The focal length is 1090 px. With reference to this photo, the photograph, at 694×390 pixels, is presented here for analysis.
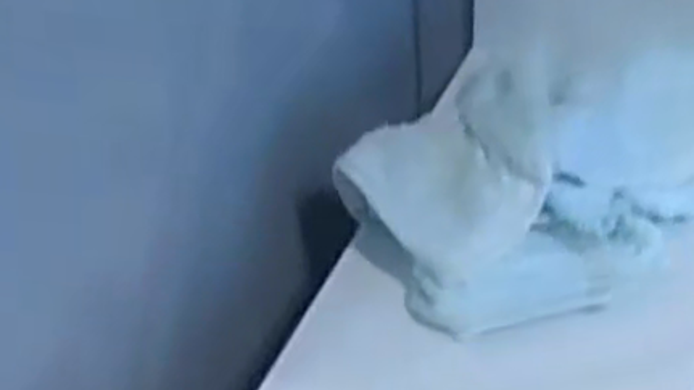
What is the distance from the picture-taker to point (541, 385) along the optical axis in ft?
1.474

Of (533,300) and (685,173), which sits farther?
(685,173)

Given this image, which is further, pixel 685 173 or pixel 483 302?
pixel 685 173

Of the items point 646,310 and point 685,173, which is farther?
point 685,173

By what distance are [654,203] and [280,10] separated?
0.657 ft

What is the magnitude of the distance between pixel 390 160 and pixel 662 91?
15.8 centimetres

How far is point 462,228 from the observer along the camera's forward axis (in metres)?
0.473

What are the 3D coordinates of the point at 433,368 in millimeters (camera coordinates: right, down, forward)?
(37, 74, 462)

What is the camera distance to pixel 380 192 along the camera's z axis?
48.6 centimetres

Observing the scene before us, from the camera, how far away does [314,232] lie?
0.585m

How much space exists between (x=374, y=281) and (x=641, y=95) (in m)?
0.173

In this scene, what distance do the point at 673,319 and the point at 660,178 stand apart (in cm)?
8.3

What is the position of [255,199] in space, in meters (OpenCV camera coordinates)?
(-0.043, 0.002, 0.522)

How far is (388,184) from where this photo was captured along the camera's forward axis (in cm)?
48.8

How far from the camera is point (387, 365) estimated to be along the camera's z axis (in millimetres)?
467

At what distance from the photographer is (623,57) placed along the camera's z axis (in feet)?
1.859

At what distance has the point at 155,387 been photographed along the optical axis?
0.477 m

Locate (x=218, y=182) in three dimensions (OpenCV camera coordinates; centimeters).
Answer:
(-5.6, -0.5, 48.9)

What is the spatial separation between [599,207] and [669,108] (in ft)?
0.289

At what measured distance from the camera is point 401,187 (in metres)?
0.485

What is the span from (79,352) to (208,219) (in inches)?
3.20
